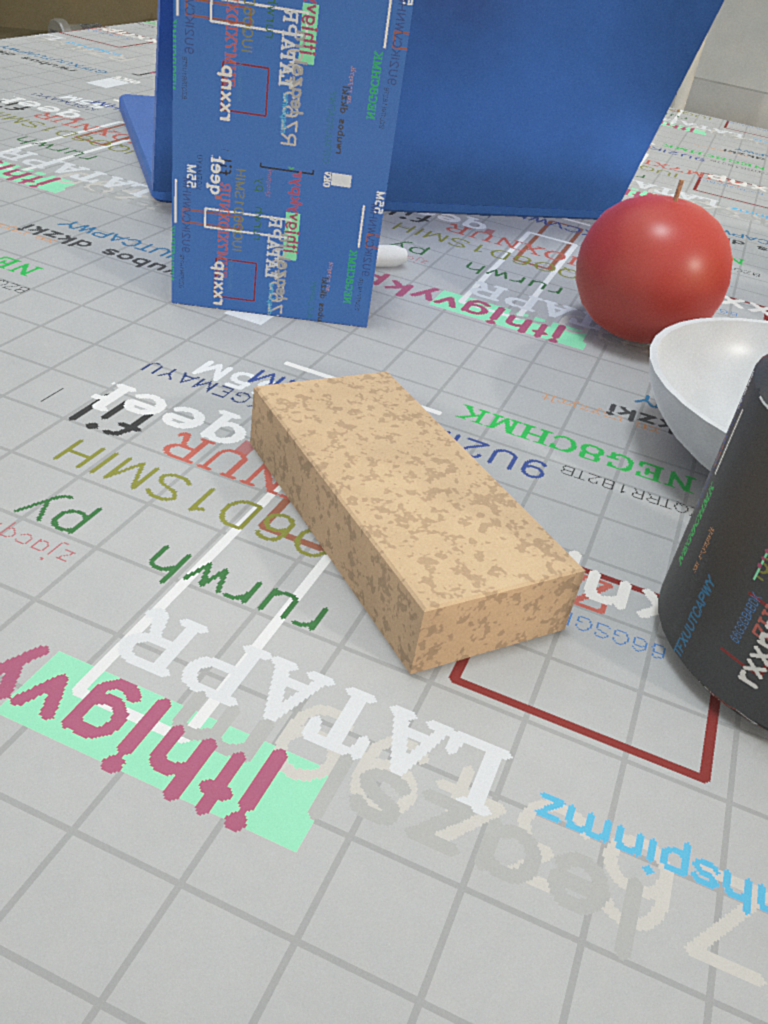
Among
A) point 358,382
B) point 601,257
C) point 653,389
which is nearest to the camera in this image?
point 358,382

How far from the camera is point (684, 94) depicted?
7.439ft

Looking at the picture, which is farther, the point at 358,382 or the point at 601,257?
the point at 601,257

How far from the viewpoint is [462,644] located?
0.866 feet

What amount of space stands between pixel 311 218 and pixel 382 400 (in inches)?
5.02

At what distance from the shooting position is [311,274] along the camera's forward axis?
433mm

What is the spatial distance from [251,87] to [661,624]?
0.278m

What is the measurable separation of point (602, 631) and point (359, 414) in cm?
11.4

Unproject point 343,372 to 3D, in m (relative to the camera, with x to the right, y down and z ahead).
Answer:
(-0.018, -0.063, 0.408)

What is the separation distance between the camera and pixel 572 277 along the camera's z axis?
1.817 feet

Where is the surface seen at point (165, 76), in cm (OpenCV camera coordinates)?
(-11.9, -23.8, 49.3)

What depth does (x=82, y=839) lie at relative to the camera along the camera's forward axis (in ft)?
0.672

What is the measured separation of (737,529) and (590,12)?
40.8 cm

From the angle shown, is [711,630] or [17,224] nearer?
[711,630]

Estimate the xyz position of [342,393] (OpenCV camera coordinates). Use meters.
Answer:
(-0.016, -0.044, 0.338)

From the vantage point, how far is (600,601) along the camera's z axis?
0.989 ft

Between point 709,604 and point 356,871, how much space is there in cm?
12.6

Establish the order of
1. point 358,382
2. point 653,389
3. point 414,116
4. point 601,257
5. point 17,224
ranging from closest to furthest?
1. point 358,382
2. point 653,389
3. point 601,257
4. point 17,224
5. point 414,116

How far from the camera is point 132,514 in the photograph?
303mm

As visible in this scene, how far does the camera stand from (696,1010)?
0.634ft

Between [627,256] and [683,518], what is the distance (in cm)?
15.6

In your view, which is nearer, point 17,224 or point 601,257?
point 601,257

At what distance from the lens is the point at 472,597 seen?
254mm
